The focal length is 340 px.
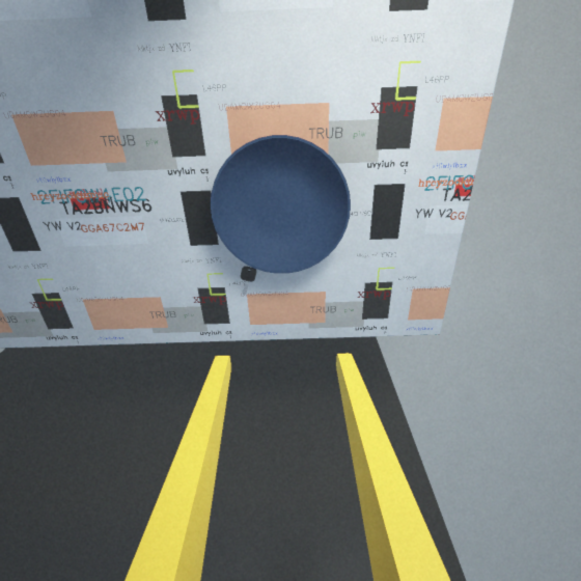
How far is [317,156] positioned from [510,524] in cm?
278.1

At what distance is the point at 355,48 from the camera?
35.9 cm

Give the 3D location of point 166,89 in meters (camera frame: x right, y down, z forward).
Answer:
(-0.136, -0.220, 0.376)

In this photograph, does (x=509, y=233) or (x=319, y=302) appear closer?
(x=319, y=302)

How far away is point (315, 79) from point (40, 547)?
80.3 cm

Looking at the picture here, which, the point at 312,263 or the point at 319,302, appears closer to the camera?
the point at 312,263

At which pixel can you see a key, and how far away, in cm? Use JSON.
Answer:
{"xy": [247, 277], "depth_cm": 48.5}

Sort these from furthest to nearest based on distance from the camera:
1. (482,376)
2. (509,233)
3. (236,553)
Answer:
1. (482,376)
2. (509,233)
3. (236,553)

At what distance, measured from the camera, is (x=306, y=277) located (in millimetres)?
490

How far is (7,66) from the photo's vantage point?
0.365 m

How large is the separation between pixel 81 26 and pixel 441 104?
0.388m

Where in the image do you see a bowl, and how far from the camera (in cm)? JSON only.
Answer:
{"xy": [280, 203], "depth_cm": 43.4}

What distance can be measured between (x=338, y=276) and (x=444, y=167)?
190 mm

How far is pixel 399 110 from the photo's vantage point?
387 mm

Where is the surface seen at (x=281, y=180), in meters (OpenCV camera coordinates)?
(-0.011, -0.135, 0.420)

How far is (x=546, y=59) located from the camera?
96.9 centimetres

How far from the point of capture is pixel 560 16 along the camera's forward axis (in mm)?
922

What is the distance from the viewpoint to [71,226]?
45.1 cm

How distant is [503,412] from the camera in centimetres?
167.2
